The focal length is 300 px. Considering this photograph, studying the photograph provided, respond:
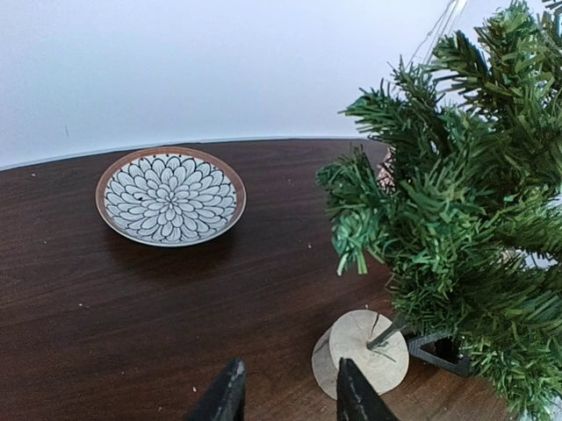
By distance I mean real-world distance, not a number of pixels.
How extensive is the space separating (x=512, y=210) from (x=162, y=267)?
33.7cm

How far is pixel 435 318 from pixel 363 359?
14.4 cm

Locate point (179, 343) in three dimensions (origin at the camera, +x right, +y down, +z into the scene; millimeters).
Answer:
(-111, 125, 268)

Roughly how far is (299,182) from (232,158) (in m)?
0.133

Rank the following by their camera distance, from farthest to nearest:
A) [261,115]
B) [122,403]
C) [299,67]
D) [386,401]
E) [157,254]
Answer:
[261,115]
[299,67]
[157,254]
[386,401]
[122,403]

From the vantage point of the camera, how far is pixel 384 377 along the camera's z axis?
0.250 meters

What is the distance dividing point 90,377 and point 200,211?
25.5cm

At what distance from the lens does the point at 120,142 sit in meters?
0.482

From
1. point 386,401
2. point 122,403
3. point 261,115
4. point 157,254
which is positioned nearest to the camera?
point 122,403

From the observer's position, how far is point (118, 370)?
0.225m

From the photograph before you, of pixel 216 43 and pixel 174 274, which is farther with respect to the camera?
pixel 216 43

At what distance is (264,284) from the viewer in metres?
0.354

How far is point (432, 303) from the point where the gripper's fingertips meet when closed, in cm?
8.9

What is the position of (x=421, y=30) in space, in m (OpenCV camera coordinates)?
(0.358, -0.514, 0.633)

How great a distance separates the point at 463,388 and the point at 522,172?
354mm

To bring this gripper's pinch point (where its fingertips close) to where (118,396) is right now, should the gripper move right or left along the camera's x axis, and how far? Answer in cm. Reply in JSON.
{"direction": "left", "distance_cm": 15.8}

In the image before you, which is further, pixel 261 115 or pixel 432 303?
pixel 261 115

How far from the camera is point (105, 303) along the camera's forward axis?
0.883 feet

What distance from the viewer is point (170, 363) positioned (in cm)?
24.9

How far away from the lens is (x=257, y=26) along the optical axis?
0.459 metres

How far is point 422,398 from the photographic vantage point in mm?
287

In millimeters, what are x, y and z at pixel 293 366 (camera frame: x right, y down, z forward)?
(5, 155, 287)

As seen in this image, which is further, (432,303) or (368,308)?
(368,308)

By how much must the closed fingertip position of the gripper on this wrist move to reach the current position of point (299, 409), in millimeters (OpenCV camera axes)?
(9, 135, 159)

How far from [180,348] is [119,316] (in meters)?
0.074

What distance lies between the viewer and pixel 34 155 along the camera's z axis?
1.279ft

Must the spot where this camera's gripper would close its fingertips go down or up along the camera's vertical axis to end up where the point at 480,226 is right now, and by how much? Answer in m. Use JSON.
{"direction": "up", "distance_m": 0.050}
